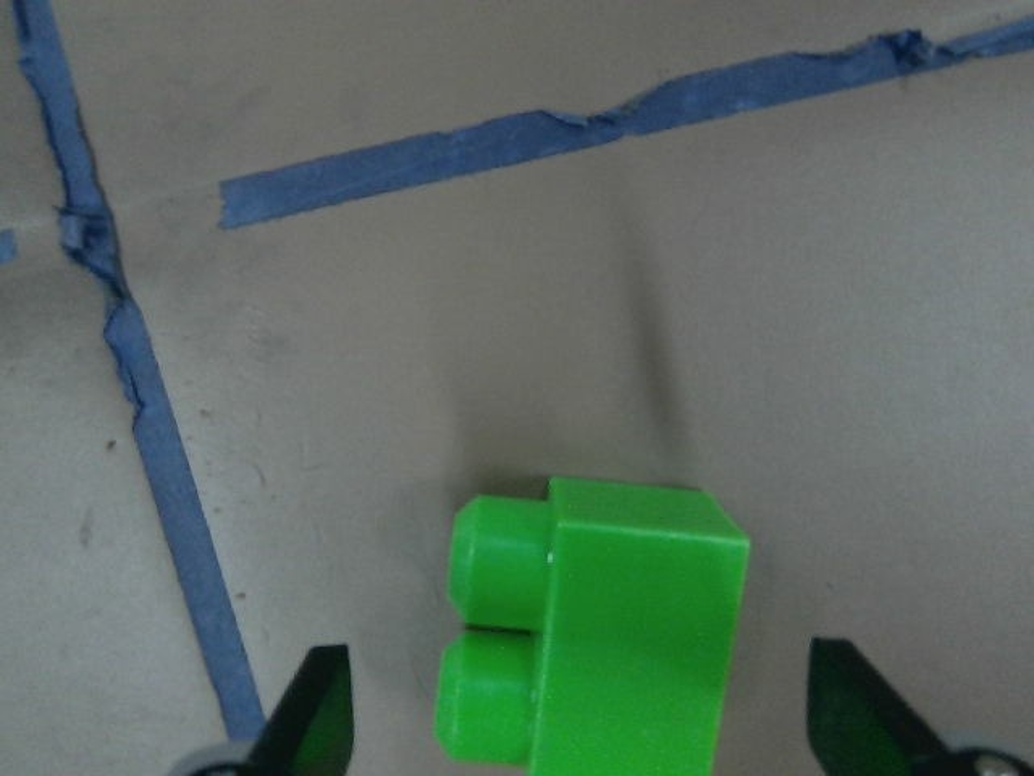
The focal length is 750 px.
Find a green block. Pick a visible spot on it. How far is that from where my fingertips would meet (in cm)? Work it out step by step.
Where the fingertips would meet: pixel (575, 658), depth ≈ 16.0 cm
Green block: pixel (605, 586), depth ≈ 14.5 cm
Ahead = object depth - fingertip depth = 14.5 - 16.0 = -1.5 cm
Right of the fingertips ≈ 0.5 cm
Down from the fingertips ≈ -1.9 cm
Straight-line distance = sqrt(ahead^2 + right^2 + down^2) = sqrt((-1.5)^2 + 0.5^2 + (-1.9)^2) = 2.5 cm
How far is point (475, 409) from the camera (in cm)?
17.1
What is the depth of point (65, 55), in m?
0.156
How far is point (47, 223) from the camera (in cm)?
16.2
